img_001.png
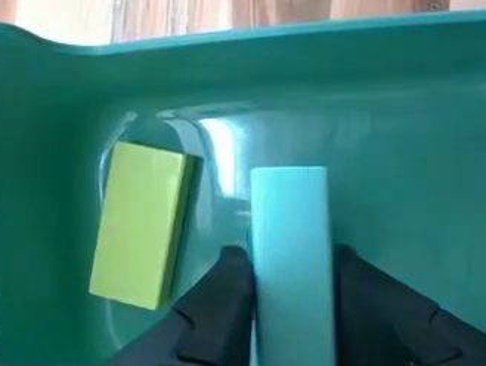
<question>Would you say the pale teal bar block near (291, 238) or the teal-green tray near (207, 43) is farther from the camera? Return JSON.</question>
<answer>{"estimate": "teal-green tray"}</answer>
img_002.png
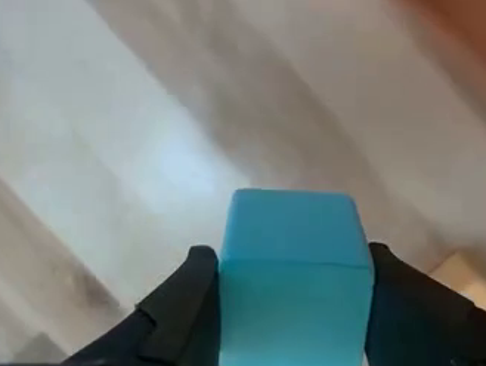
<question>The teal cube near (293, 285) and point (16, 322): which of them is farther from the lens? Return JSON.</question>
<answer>{"estimate": "point (16, 322)"}</answer>
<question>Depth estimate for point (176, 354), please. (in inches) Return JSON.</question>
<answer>{"estimate_in": 2.4}</answer>
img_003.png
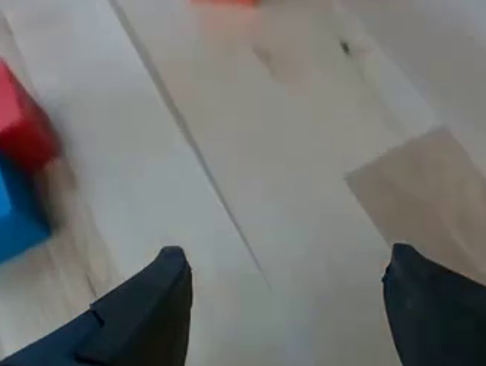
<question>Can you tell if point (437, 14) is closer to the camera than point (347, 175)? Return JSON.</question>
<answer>{"estimate": false}</answer>
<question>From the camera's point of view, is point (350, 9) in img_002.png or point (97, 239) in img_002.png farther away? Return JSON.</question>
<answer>{"estimate": "point (97, 239) in img_002.png"}</answer>
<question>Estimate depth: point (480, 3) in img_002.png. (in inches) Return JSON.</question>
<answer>{"estimate_in": 7.3}</answer>
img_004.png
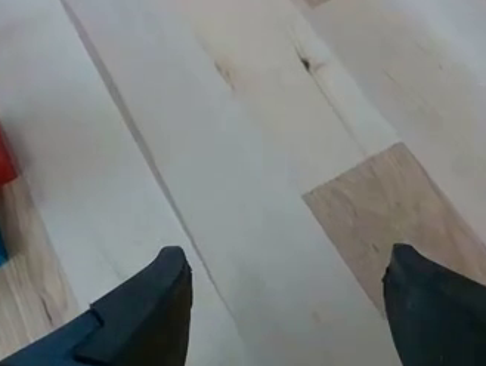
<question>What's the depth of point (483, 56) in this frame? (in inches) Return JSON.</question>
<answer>{"estimate_in": 7.9}</answer>
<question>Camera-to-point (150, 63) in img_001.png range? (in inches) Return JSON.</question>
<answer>{"estimate_in": 6.0}</answer>
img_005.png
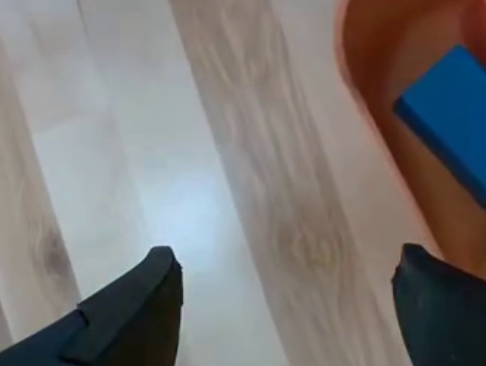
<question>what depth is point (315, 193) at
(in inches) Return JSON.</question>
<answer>{"estimate_in": 8.6}</answer>
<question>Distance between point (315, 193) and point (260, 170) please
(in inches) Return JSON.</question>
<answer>{"estimate_in": 1.1}</answer>
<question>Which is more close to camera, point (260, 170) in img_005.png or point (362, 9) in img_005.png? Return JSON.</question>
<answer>{"estimate": "point (362, 9) in img_005.png"}</answer>
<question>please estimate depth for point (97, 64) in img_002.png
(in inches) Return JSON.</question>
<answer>{"estimate_in": 8.1}</answer>
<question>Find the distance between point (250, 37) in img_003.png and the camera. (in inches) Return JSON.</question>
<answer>{"estimate_in": 8.0}</answer>
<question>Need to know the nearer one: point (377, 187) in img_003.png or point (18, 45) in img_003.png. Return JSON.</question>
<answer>{"estimate": "point (377, 187) in img_003.png"}</answer>
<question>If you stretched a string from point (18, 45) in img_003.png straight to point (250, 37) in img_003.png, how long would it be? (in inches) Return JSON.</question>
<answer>{"estimate_in": 3.9}</answer>
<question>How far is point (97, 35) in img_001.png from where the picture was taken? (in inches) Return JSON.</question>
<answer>{"estimate_in": 7.8}</answer>
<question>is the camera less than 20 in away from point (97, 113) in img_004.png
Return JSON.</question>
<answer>{"estimate": true}</answer>
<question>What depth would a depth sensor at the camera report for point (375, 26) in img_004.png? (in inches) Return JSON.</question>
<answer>{"estimate_in": 8.2}</answer>
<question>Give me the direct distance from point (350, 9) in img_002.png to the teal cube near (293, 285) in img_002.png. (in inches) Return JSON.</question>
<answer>{"estimate_in": 5.5}</answer>
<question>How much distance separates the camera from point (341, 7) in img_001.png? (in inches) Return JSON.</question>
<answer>{"estimate_in": 7.2}</answer>
